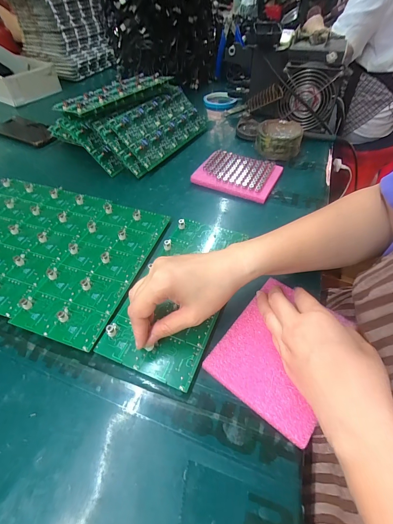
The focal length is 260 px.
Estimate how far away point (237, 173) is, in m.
0.474
